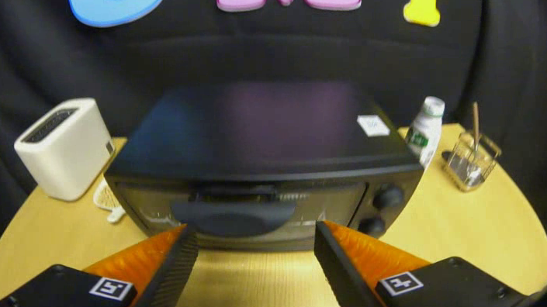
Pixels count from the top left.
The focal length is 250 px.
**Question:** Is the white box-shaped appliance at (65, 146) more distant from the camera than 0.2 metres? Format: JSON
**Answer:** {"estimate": true}

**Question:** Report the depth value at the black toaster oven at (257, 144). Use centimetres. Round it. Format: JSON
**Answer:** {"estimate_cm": 24}

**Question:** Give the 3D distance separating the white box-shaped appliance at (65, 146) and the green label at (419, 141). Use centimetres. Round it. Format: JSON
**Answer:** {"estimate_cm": 62}

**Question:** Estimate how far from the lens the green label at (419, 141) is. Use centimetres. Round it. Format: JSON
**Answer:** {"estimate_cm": 39}

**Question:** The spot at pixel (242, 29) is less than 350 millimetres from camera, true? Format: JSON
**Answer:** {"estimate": false}

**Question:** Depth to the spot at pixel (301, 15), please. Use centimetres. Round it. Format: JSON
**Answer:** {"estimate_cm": 57}

